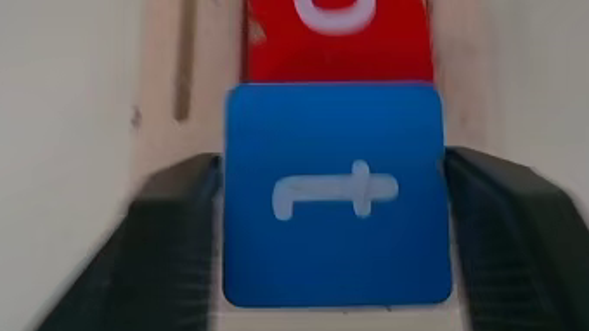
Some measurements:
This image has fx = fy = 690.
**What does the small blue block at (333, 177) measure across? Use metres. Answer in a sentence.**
A grasp on the small blue block at (333, 177) requires a jaw opening of about 0.031 metres.

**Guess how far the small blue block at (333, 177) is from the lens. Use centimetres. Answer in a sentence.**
The small blue block at (333, 177) has a depth from the camera of 9.6 centimetres.

